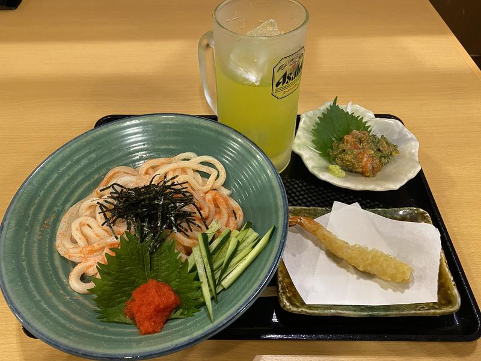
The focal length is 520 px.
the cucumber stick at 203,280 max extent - 6.1 centimeters.
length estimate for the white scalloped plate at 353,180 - 13.1 centimeters.
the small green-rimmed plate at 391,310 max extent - 14.3 centimeters.
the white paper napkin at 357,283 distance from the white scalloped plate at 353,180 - 11.7 centimeters.
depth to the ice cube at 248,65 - 46.2 centimeters.
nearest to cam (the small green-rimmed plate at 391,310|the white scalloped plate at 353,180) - The small green-rimmed plate.
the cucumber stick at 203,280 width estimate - 0.5 centimeters.
